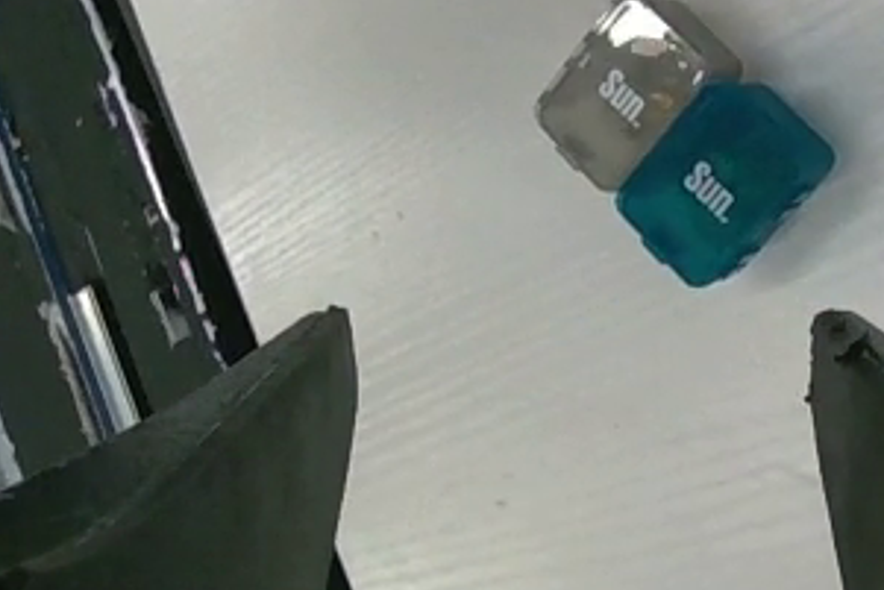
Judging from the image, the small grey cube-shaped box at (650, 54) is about 4.2 centimetres long.
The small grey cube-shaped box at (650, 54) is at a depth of 24.2 centimetres.
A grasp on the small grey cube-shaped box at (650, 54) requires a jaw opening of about 2.6 centimetres.
